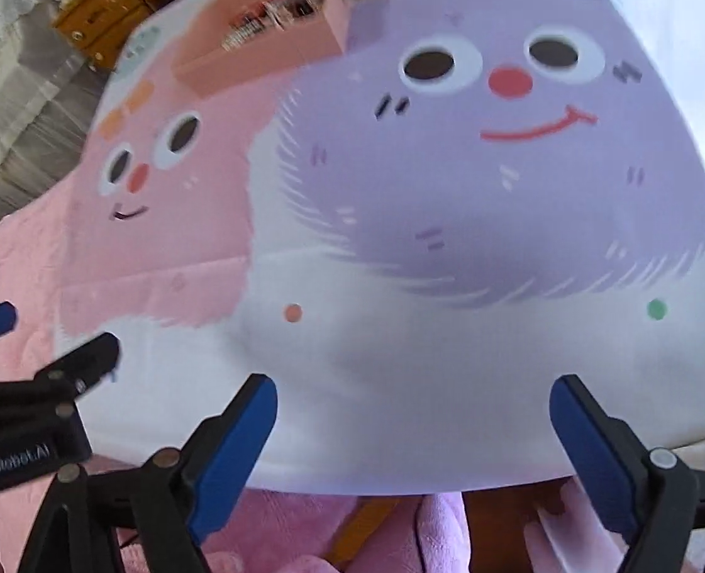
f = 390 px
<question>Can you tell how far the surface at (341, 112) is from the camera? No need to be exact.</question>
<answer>28 cm, roughly.</answer>
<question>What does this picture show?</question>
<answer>It shows an open gripper with blue pads over a white surface printed with smiling pink and purple cartoon characters, with a peach tray of small items near the top.</answer>
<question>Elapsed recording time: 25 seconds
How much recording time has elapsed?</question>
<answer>25 seconds</answer>
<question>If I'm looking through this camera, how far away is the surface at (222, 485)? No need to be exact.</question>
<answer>Estimated at 8 cm.</answer>
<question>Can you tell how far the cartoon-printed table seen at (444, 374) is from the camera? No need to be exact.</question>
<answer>It's 21 cm away.</answer>
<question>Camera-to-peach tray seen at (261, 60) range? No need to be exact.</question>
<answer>Estimated at 30 cm.</answer>
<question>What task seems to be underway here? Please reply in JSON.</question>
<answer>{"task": "unclear", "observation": "open gripper jaws are held over a cartoon-printed surface with nothing between them"}</answer>
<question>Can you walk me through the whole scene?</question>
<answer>A gripper with blue-padded jaws is held open above a white surface printed with a pink and a purple cartoon character, both with big eyes and red noses. A peach-colored tray holding small items sits near the top. Fluffy pink fabric shows along the left and bottom, and a piece of wooden furniture with drawers is in the top left corner.</answer>
